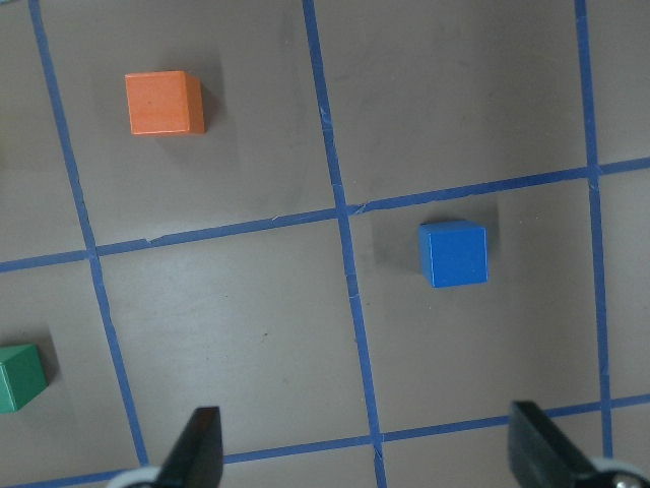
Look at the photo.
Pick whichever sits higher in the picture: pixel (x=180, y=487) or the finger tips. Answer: the finger tips
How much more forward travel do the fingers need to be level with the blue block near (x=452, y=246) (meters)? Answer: about 0.248 m
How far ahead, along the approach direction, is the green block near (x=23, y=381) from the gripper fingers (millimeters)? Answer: about 279 mm
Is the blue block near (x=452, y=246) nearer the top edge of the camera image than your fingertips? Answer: yes
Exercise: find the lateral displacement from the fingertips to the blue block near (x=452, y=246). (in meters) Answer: 0.094 m right
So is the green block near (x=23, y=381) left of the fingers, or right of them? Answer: left
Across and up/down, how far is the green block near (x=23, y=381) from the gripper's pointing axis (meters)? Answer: 0.304 m left / 0.106 m down
